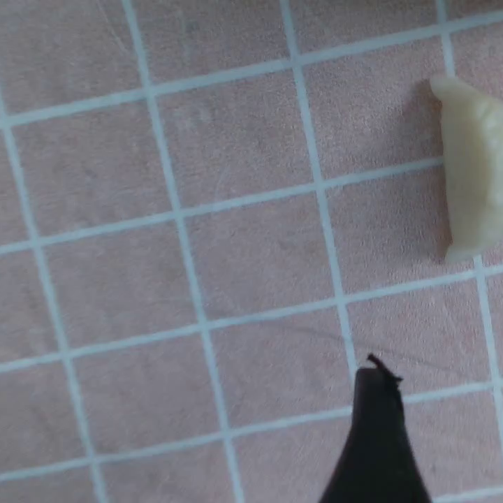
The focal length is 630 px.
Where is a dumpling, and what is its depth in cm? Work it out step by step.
Pixel: (490, 154)
Edge pixels: (480, 91), (493, 244)
Size in pixels = sqrt((493 - 480)^2 + (244 - 91)^2) = 154 px
Physical size ≈ 4.9 cm
Depth = focal length * physical size / size in pixels = 630 * 4.9 / 154 = 20.0 cm
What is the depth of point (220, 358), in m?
0.221
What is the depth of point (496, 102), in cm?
20.4
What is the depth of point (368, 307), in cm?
22.0
